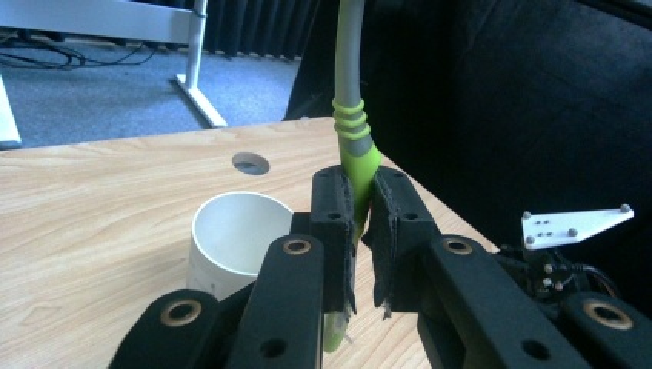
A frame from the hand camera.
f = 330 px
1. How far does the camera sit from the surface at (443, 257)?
around 6.8 cm
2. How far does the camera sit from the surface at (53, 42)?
around 165.1 cm
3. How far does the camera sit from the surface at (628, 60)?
around 87.3 cm
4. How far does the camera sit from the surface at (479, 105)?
around 112.4 cm
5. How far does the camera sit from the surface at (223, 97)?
around 188.6 cm
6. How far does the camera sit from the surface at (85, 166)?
around 34.3 cm
